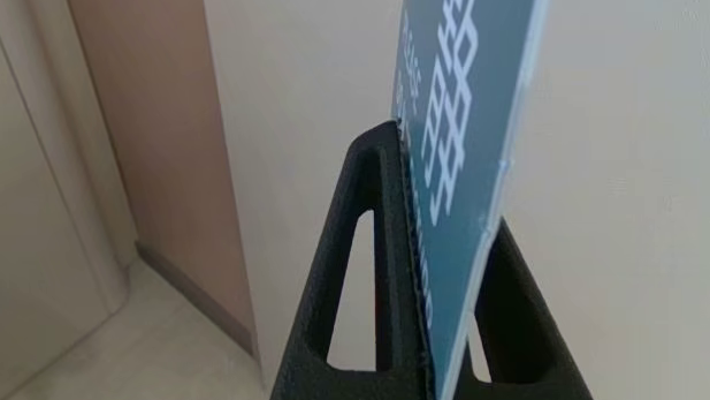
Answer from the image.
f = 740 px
### Estimate, in the real 3D scene, the distance from point (145, 85) to point (47, 378).
A) 31 in B) 10 in C) 18 in
C

### How far is point (233, 265) from me, looking through this camera?
A) 36 in B) 77 in
A

### Does the gap between the lens and point (97, 321) exceed 70 in?
A) Yes B) No
B

### Depth reading at point (56, 379)?
A) 39 in B) 22 in
A

